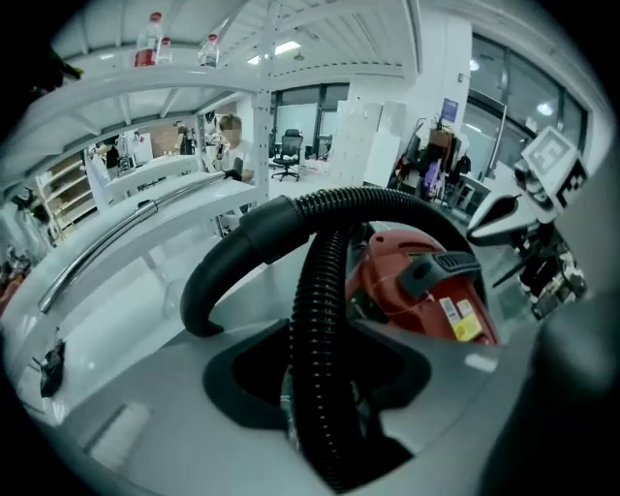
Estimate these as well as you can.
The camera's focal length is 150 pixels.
Looking at this photo, would you say the spot at 333,328 is nearer to the camera than the spot at 292,151? yes
is the spot at 351,117 behind the spot at 302,115 depth-wise no
Now find how far the spot at 335,316 is from the spot at 351,117. In m, please. Number only. 3.56
Find the distance between the spot at 426,160 and the camera. In m, please. Number only. 1.94
Under 2 m from the camera, the spot at 334,151? no
Taking depth into account, what's the distance between the spot at 333,328 and the spot at 334,151, in m? Number only. 3.55
